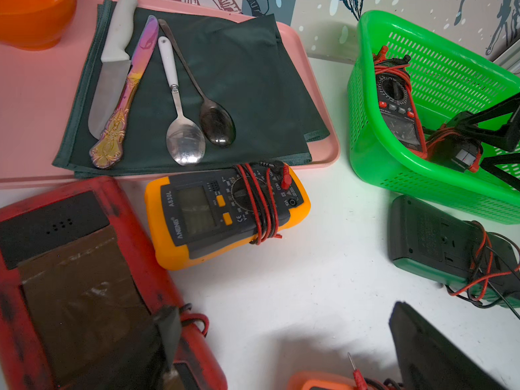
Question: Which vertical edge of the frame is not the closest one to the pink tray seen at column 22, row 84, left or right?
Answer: right

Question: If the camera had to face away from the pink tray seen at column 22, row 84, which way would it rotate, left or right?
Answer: right

